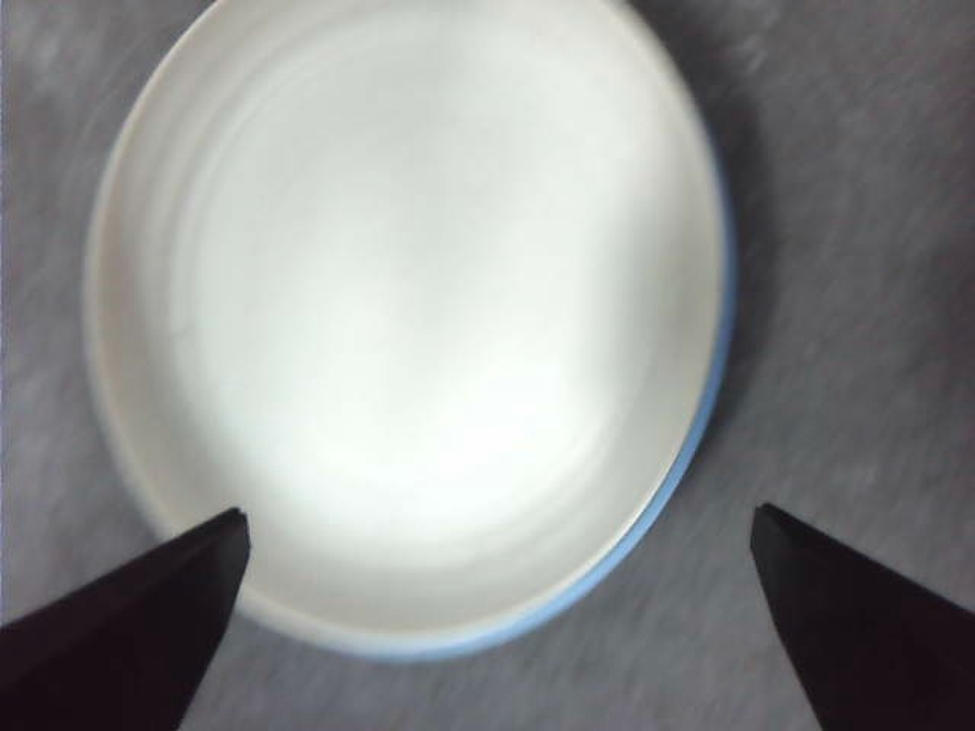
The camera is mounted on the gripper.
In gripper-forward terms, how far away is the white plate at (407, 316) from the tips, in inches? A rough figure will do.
5 in
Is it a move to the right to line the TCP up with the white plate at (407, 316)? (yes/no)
no
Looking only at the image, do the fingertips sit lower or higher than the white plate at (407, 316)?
lower
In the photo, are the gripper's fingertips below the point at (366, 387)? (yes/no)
yes
